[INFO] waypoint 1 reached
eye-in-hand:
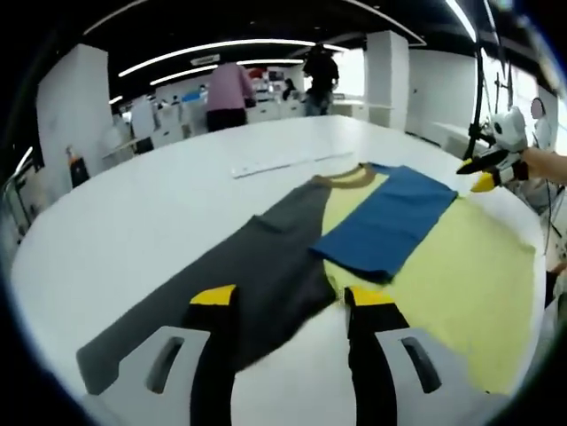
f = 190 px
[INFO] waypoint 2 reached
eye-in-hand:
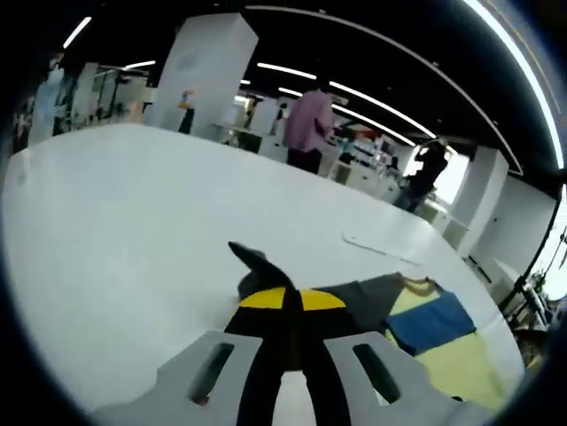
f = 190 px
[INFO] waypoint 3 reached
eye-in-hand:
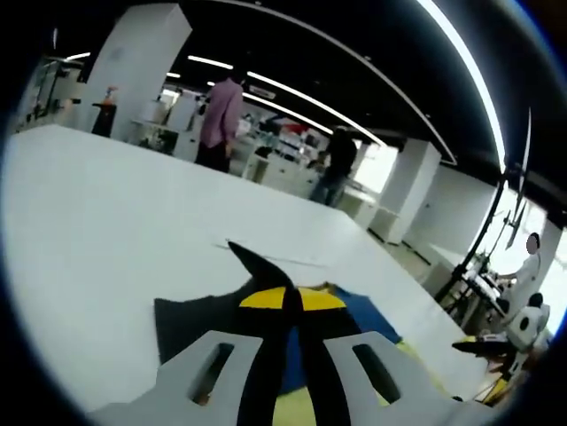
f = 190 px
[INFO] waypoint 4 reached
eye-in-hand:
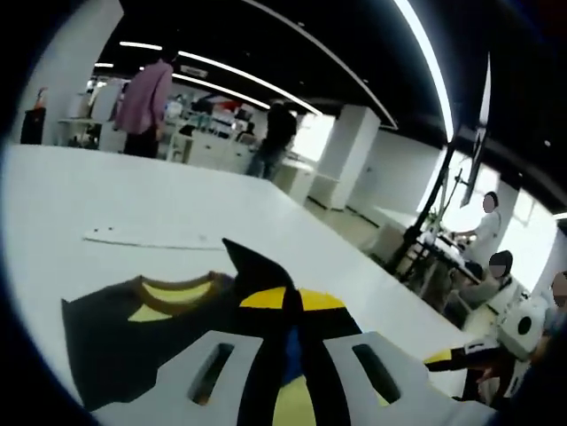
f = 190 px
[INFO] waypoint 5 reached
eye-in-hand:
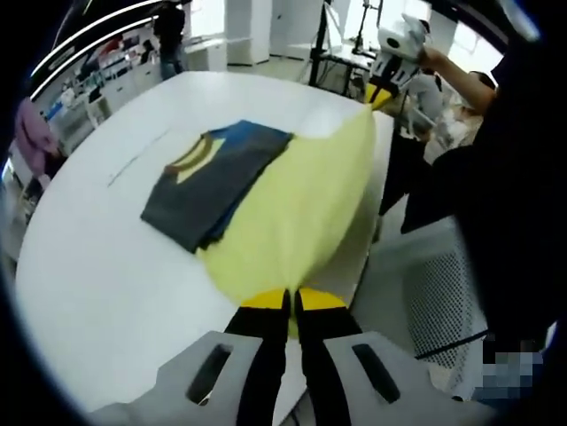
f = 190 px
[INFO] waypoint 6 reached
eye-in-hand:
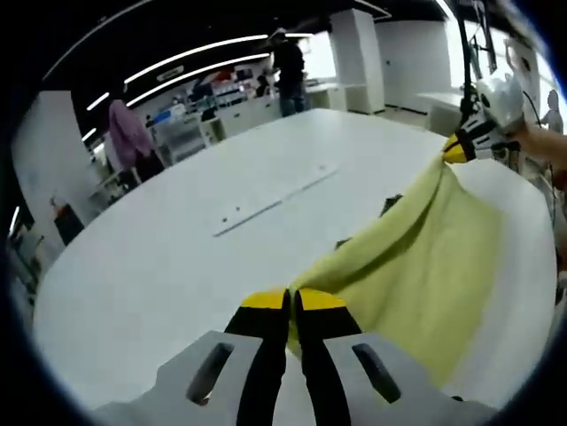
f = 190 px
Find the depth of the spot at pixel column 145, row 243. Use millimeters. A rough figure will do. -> approximately 311 millimeters
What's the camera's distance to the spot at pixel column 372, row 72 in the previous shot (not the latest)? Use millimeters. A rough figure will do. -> approximately 248 millimeters
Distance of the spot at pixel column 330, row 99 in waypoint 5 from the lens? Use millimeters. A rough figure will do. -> approximately 576 millimeters
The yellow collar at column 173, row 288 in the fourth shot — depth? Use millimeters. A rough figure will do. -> approximately 206 millimeters
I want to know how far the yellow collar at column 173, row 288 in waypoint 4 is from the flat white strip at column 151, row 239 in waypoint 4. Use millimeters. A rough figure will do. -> approximately 124 millimeters
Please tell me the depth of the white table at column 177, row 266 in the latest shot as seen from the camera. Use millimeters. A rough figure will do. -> approximately 253 millimeters
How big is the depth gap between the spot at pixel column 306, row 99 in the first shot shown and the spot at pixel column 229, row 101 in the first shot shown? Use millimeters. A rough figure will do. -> approximately 579 millimeters
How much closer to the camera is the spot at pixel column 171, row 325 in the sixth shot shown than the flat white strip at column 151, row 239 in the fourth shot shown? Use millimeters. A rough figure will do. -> 97 millimeters
